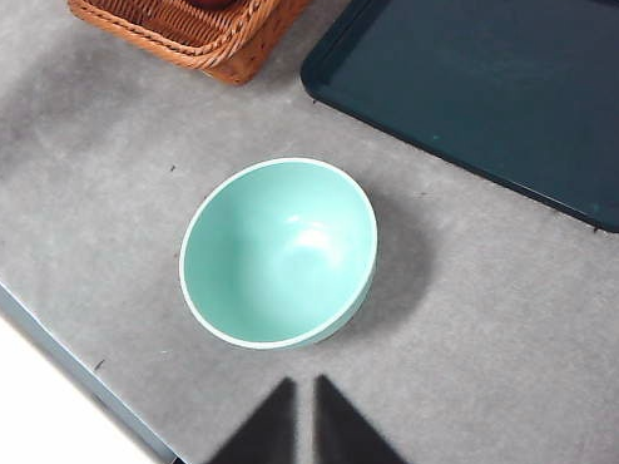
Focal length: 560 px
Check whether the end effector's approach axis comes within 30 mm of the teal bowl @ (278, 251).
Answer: no
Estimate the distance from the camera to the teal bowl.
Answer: 385 mm
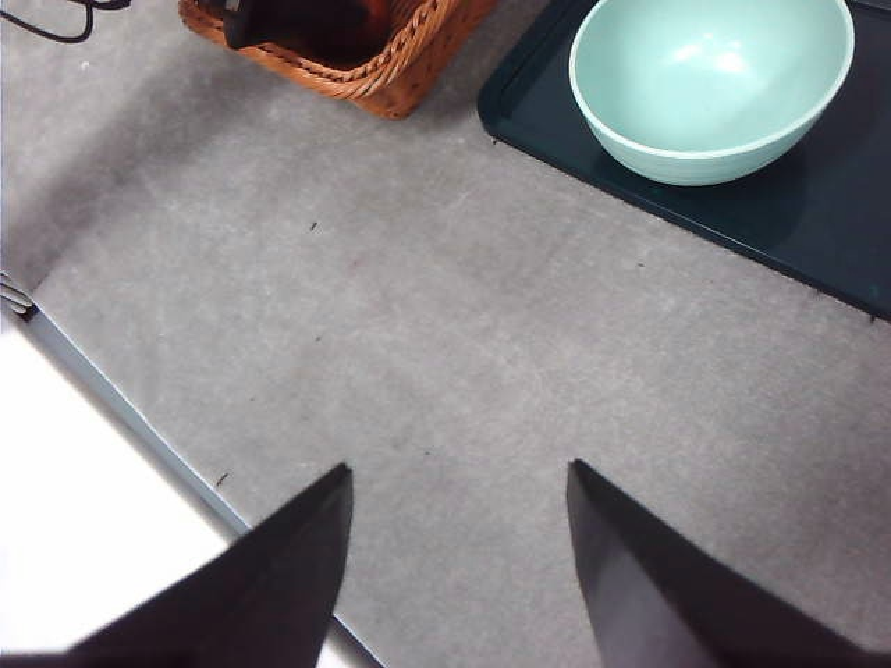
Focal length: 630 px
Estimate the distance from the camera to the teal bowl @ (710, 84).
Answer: 341 mm
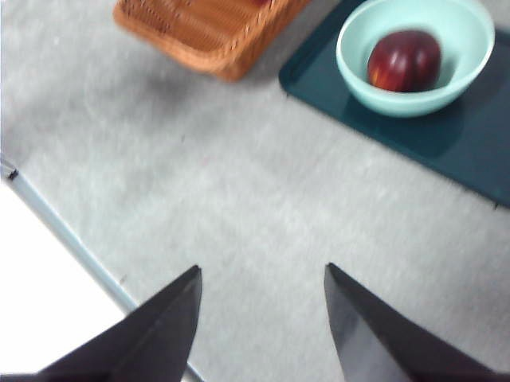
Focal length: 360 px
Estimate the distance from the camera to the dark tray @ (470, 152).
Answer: 305 mm
